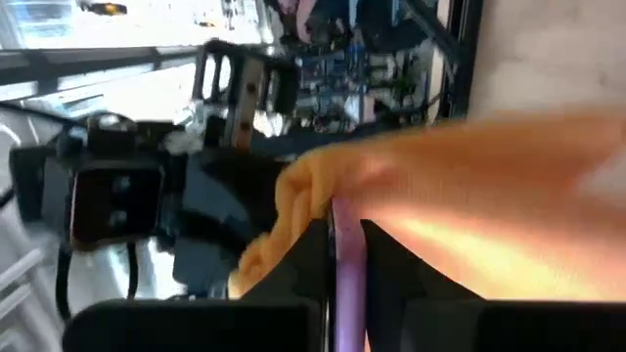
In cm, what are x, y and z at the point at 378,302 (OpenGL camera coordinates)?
(1.4, -2.8, -7.2)

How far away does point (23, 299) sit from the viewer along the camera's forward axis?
2.124m

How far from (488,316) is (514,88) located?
43.8cm

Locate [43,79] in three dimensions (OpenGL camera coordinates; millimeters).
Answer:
(-1370, 499, -1578)

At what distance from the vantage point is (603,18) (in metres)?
0.266

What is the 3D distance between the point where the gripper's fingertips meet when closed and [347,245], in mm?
27

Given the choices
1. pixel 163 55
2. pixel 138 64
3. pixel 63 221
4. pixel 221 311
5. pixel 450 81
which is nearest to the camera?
pixel 221 311

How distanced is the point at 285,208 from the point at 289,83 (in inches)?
3.66

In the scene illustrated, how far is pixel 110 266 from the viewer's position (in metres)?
2.691

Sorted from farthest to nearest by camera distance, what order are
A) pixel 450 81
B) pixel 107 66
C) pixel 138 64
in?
pixel 138 64 → pixel 107 66 → pixel 450 81

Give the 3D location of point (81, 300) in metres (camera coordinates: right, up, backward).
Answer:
(-1.892, -0.992, -2.535)

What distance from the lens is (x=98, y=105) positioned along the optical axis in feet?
8.413

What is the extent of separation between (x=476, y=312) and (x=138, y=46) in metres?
3.052

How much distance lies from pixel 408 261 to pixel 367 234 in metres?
0.019

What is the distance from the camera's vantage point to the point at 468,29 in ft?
1.502

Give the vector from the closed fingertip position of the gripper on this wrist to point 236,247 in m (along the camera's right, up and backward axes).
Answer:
(-0.049, -0.015, -0.045)

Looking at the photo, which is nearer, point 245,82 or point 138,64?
point 245,82

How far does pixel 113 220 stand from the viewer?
160mm

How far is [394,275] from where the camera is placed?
0.066m

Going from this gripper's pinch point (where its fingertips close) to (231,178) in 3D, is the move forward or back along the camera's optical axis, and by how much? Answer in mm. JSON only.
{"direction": "forward", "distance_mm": 44}

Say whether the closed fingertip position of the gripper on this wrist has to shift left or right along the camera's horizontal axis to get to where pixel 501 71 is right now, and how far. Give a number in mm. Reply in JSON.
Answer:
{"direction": "right", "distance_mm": 235}

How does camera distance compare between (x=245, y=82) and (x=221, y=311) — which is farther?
(x=245, y=82)

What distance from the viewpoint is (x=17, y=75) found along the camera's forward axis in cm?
143.7

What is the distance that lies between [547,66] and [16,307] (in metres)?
3.004

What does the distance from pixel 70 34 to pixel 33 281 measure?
5.777 feet

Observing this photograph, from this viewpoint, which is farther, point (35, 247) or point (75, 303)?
point (75, 303)

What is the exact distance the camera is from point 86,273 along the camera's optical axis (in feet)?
8.384
